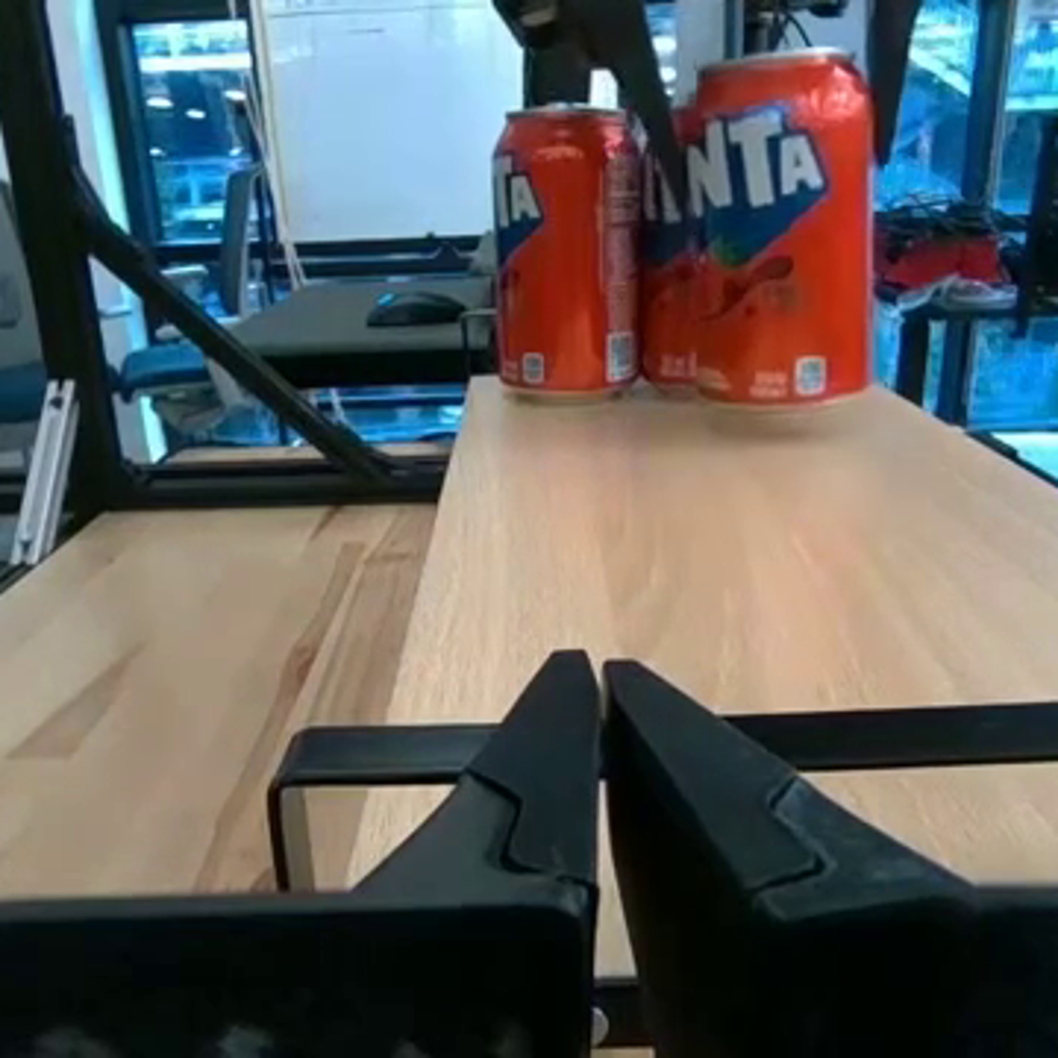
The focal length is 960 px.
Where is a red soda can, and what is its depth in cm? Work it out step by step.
Position in the image: (562, 148)
Edge pixels: (565, 107), (565, 398)
Size in pixels = 398 - 107 = 291 px
Physical size ≈ 11.6 cm
Distance from the camera = focal length · physical size / size in pixels = 960 · 11.6 / 291 = 38.3 cm
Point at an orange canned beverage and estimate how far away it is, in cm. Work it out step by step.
Position in the image: (780, 151)
Edge pixels: (703, 229), (868, 229)
Size in pixels = 868 - 703 = 165 px
Physical size ≈ 5.7 cm
Distance from the camera = focal length · physical size / size in pixels = 960 · 5.7 / 165 = 33.2 cm
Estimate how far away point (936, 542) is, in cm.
25.9
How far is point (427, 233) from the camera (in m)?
3.49
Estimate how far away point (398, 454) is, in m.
0.85
